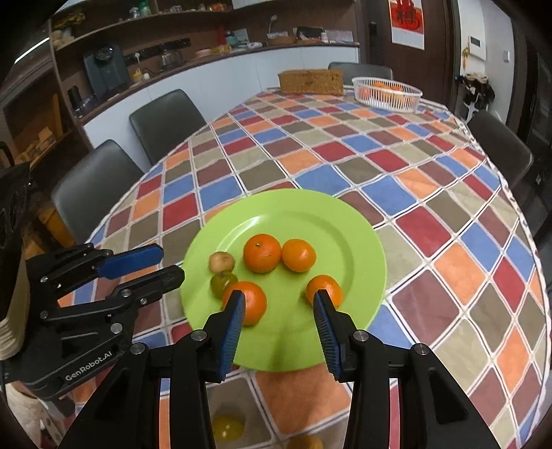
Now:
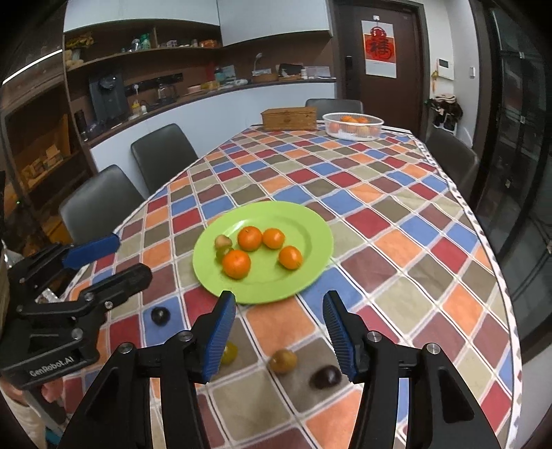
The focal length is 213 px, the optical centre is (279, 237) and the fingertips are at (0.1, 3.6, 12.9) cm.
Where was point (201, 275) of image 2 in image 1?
[191, 312]
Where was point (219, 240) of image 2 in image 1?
[216, 260]
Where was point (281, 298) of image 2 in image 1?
[306, 367]
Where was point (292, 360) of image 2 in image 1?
[316, 445]
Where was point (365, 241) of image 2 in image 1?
[423, 261]
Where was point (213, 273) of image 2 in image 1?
[208, 309]
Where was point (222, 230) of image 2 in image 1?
[222, 234]
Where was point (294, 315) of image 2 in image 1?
[323, 384]
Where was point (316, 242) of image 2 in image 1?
[361, 262]
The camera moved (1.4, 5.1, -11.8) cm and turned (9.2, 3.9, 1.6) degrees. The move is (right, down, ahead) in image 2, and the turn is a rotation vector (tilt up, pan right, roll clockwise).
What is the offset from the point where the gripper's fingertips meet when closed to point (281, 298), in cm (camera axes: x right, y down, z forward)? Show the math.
Same point in image 1: (306, 367)
Lens distortion: too large to triangulate
Depth by eye ~ 24.7 cm
Right of the camera ~ 0.2 cm
Down from the camera ~ 7.3 cm
Offset = (right, down, depth) - fingertips = (0.2, 7.3, 24.7) - (0.1, 3.6, 12.9) = (0.1, 3.7, 11.8) cm
Is that point where the fingertips would close? no
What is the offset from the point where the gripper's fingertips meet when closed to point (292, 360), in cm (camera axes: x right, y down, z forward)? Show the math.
Same point in image 1: (316, 445)
Lens distortion: too large to triangulate
Depth by eye ~ 18.7 cm
Right of the camera ~ 1.3 cm
Down from the camera ~ 12.1 cm
Offset = (right, down, depth) - fingertips = (1.3, 12.1, 18.7) - (0.1, 3.6, 12.9) = (1.2, 8.5, 5.8) cm
Is that point where the fingertips would close? no
